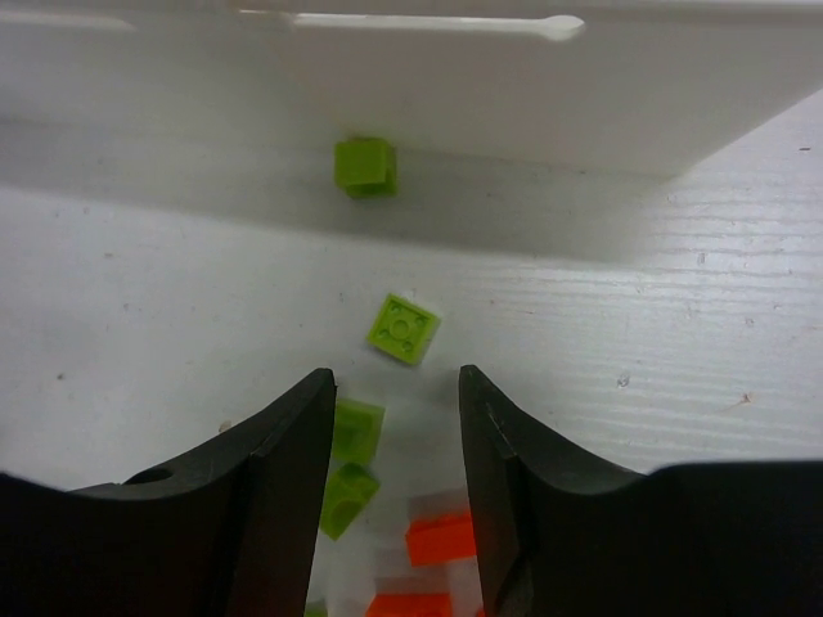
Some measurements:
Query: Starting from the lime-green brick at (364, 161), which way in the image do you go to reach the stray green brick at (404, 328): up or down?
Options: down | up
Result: down
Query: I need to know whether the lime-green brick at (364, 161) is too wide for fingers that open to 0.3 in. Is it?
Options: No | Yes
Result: Yes
